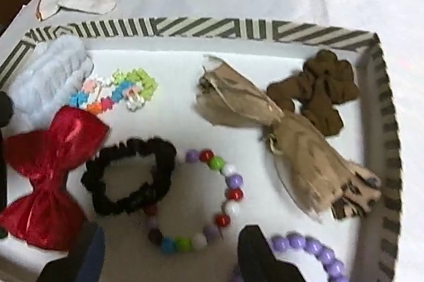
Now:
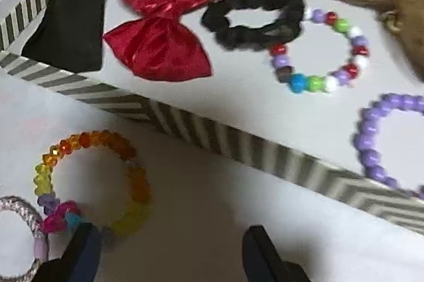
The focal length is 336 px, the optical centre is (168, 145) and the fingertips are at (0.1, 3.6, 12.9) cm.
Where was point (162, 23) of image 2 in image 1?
[46, 195]
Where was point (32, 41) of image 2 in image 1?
out of view
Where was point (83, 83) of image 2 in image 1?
out of view
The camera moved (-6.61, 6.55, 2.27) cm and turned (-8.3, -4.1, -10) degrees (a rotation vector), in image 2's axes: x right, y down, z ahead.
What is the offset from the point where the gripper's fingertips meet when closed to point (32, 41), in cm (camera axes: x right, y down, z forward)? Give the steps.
Match in image 1: out of view, so can't triangulate
Estimated depth ≈ 20.3 cm
Right of the camera ≈ -9.0 cm
Down from the camera ≈ -7.0 cm
From the fingertips = (right, down, depth) − fingertips = (-9.0, -7.0, 20.3) − (0.1, 3.6, 12.9) = (-9.1, -10.6, 7.4) cm
Would the fingertips close on that exact spot? no
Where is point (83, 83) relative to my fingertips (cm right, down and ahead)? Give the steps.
Match in image 1: out of view, so can't triangulate
Estimated depth ≈ 17.3 cm
Right of the camera ≈ -4.5 cm
Down from the camera ≈ -3.3 cm
From the fingertips = (right, down, depth) − fingertips = (-4.5, -3.3, 17.3) − (0.1, 3.6, 12.9) = (-4.6, -6.9, 4.4) cm
Would the fingertips close on that exact spot? no
